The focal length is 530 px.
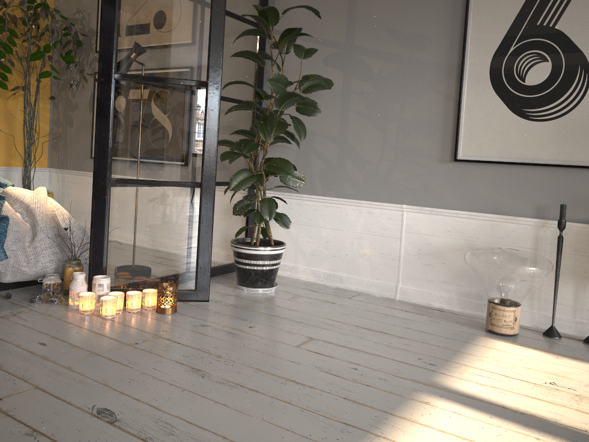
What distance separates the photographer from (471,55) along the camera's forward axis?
119 inches

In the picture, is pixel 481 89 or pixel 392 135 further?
pixel 392 135

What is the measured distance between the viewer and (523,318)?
2986mm

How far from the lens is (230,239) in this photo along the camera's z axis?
380cm

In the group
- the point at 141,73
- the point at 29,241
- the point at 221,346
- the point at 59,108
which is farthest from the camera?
the point at 59,108

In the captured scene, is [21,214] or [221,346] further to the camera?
[21,214]

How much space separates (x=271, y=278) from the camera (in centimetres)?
336

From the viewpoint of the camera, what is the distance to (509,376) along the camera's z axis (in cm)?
223

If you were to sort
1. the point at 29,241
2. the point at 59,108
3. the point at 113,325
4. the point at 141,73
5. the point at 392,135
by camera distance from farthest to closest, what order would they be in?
the point at 59,108, the point at 392,135, the point at 29,241, the point at 141,73, the point at 113,325

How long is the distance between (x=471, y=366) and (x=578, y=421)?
1.65 ft

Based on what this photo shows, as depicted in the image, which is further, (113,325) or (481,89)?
(481,89)

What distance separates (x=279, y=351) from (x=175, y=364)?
1.50 ft

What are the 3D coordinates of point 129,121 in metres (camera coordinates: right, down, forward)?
(-0.88, -0.53, 2.81)

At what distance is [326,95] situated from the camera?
3598 millimetres

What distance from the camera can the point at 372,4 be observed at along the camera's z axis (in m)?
3.37

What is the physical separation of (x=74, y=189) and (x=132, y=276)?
268cm

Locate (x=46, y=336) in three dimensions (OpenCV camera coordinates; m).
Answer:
(-1.08, 0.50, 2.35)

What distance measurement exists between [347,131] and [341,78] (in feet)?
1.18

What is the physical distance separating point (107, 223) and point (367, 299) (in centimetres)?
160

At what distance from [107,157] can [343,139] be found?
1.53 m

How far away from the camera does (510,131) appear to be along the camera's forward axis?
9.66ft

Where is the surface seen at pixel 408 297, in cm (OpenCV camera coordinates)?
(71, 48, 335)

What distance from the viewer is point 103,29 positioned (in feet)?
8.91
